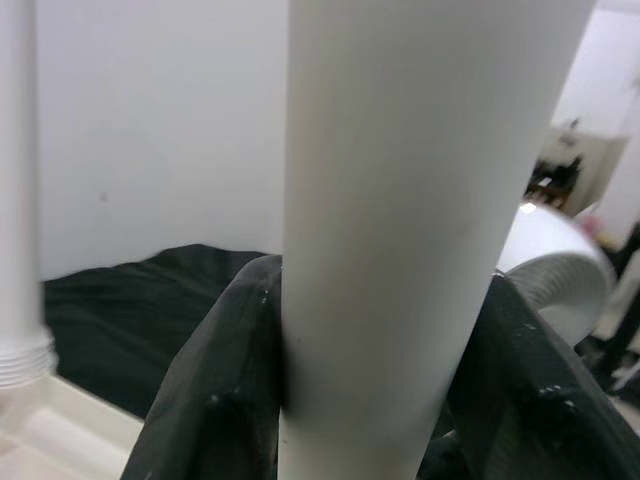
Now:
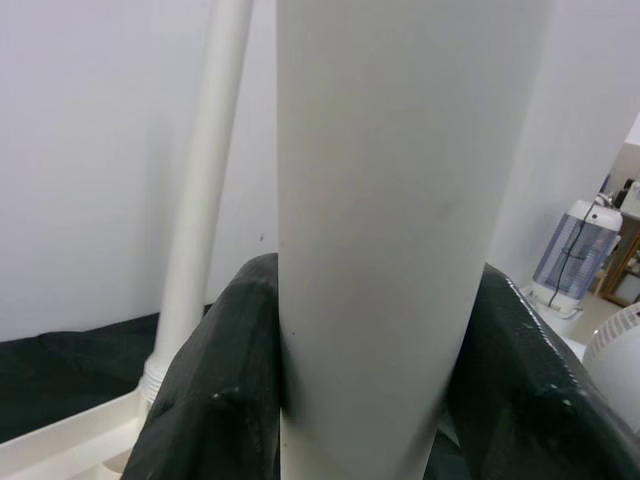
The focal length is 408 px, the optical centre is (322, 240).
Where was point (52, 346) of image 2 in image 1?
out of view
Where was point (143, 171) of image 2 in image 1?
out of view
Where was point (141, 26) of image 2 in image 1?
out of view
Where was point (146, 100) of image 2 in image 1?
out of view
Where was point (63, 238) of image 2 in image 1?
out of view
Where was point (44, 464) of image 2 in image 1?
out of view
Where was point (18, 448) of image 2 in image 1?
out of view
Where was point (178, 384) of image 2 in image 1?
on the gripper
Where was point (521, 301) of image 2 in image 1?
on the gripper
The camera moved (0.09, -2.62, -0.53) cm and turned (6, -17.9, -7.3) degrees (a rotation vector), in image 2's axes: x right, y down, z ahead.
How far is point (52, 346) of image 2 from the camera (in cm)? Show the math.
Match in image 1: out of view, so can't triangulate
Estimated depth ≈ 41.8 cm
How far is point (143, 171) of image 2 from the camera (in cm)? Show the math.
Match in image 1: out of view, so can't triangulate
Estimated depth ≈ 43.7 cm
